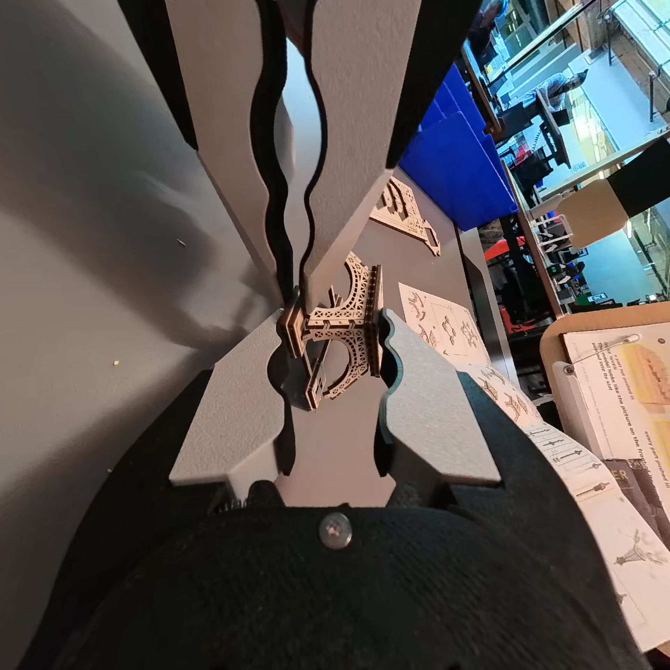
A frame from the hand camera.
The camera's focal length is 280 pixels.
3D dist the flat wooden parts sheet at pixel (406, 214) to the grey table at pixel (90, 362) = 39.1 cm.
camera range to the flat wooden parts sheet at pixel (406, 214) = 39.7 cm.
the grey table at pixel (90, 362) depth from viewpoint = 11.2 cm.
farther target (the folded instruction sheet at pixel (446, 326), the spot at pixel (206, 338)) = The folded instruction sheet at pixel (446, 326).
